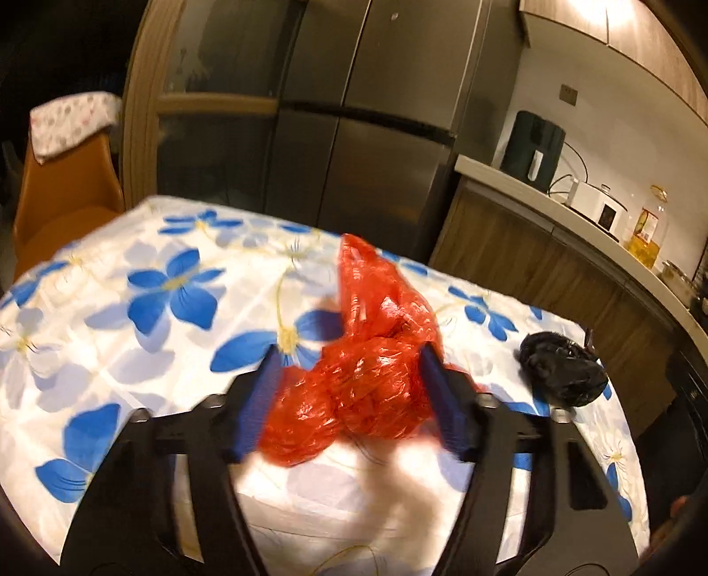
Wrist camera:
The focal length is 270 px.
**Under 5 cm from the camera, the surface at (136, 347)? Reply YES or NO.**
NO

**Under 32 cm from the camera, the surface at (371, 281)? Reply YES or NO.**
YES

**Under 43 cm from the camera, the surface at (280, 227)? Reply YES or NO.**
YES

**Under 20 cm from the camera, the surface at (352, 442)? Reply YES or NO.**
YES

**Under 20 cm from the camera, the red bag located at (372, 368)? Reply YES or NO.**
YES

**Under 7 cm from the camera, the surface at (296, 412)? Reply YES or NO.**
NO

